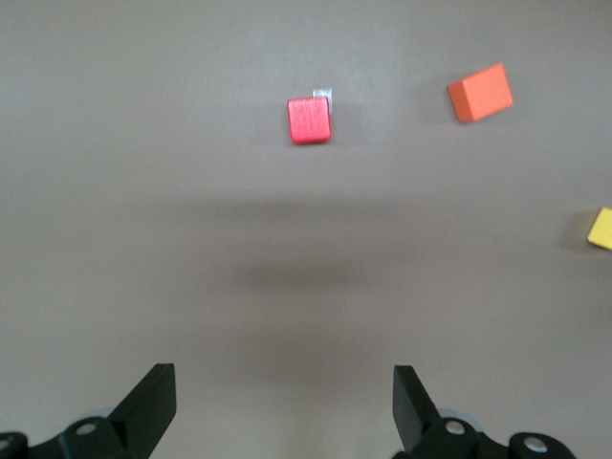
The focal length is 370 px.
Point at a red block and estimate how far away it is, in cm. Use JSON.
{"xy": [309, 112], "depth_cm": 44.1}
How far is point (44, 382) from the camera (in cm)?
58.9
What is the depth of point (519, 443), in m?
0.097
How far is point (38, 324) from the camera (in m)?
0.562
